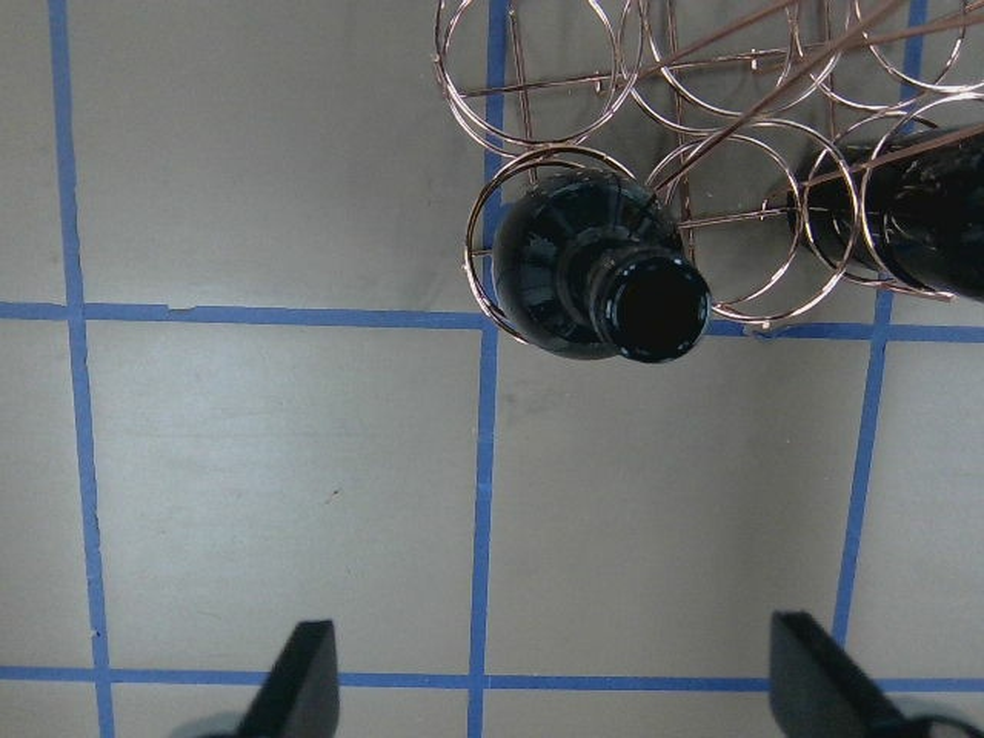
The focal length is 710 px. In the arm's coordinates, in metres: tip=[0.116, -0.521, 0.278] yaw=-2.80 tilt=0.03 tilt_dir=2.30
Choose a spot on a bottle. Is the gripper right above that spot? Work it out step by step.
Bottle: at (595, 280)
Going straight down, the gripper lands at: (510, 408)
Offset right in the picture ≈ 0.016 m
Offset up in the picture ≈ 0.078 m
Picture right, in the arm's axes = (cos(yaw), sin(yaw)) = (cos(-2.80), sin(-2.80)) = (-0.942, -0.335)
Picture up, in the arm's axes = (-sin(yaw), cos(yaw)) = (0.335, -0.942)
Move = offset right × picture right + offset up × picture up = 0.016 × (-0.942, -0.335) + 0.078 × (0.335, -0.942) = (0.011, -0.079) m
Goal = tip + move = (0.116, -0.521) + (0.011, -0.079) = (0.127, -0.600) m
Distance to move = √(0.011² + (-0.079)²) = 0.080 m
Lined up (within 0.02 m)? 0.080 ≥ 0.02, so no
